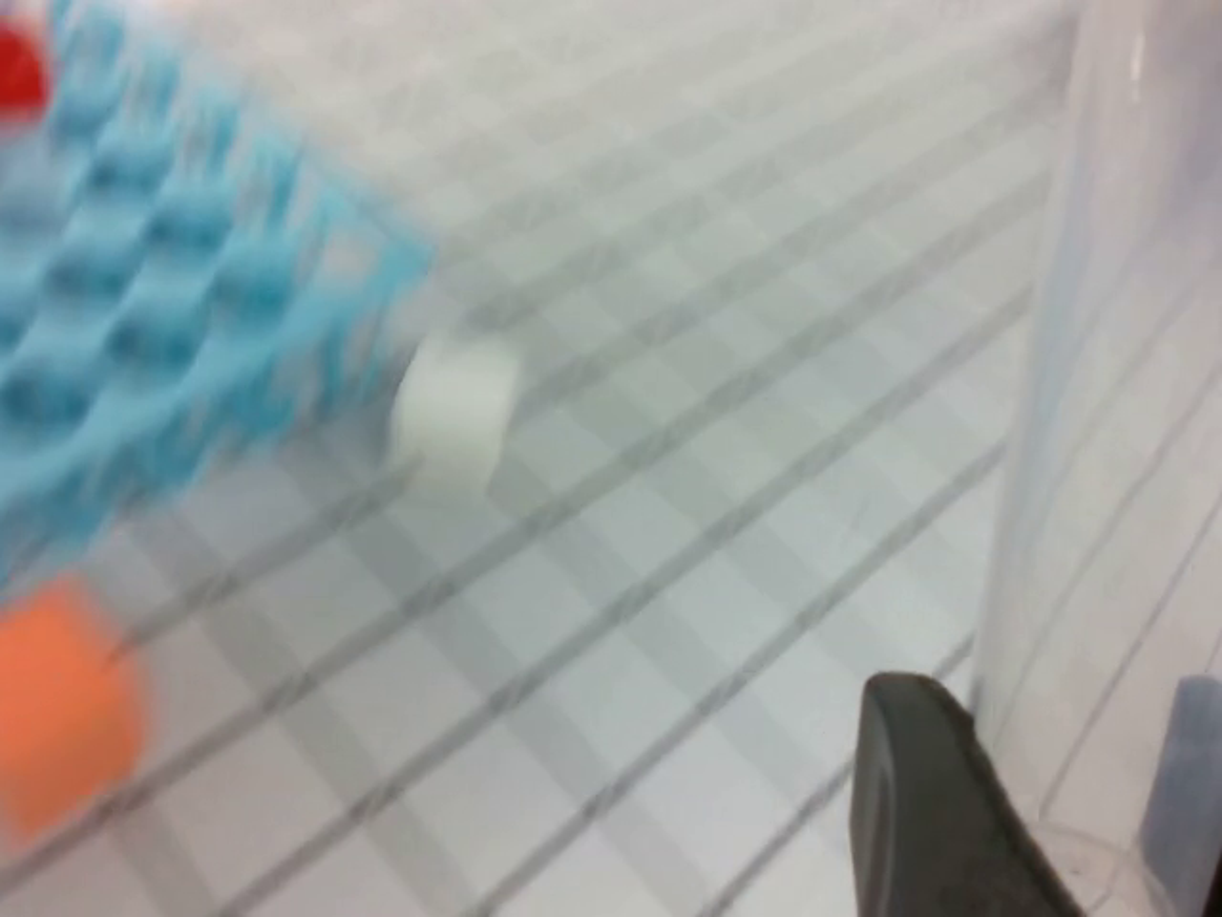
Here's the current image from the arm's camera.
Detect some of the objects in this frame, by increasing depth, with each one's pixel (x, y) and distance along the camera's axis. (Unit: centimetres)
orange cube: [73, 713]; 27.3 cm
red cap: [23, 71]; 31.5 cm
white plastic cap: [453, 405]; 37.2 cm

